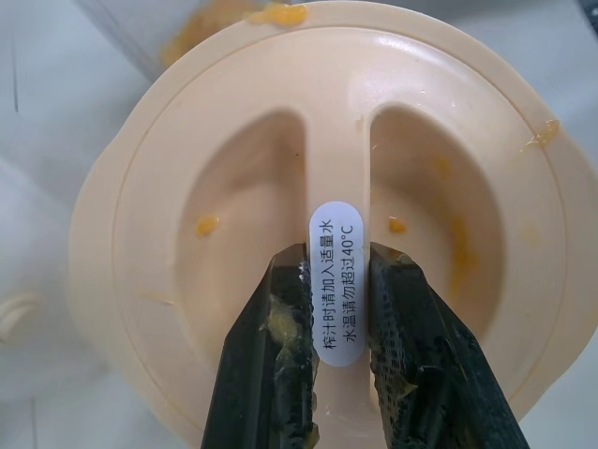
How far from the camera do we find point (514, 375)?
0.096 metres

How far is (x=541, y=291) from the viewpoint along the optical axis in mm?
96

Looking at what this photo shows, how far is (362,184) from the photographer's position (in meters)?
0.092

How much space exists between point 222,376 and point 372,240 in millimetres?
64

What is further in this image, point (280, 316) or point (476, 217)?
point (476, 217)

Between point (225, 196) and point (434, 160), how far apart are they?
0.061 metres

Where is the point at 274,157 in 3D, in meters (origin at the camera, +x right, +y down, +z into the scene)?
(-0.007, -0.019, 0.107)

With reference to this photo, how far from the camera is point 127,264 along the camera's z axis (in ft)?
0.322

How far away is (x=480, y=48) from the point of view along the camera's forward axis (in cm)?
10.0

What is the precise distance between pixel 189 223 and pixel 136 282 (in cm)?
2.1

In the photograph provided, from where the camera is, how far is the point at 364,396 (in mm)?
94

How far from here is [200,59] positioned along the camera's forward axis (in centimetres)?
9.9

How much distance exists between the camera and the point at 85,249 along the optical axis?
9.9cm

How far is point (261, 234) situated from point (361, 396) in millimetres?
53

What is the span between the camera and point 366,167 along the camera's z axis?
0.093m

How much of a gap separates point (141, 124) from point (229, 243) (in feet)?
0.136

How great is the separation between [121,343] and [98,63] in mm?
228

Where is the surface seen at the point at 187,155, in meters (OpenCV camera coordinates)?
(-0.030, -0.019, 0.098)

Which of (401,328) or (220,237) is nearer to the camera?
(401,328)

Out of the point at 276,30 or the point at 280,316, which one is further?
the point at 276,30

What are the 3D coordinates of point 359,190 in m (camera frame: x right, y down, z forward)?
(0.015, -0.008, 0.091)
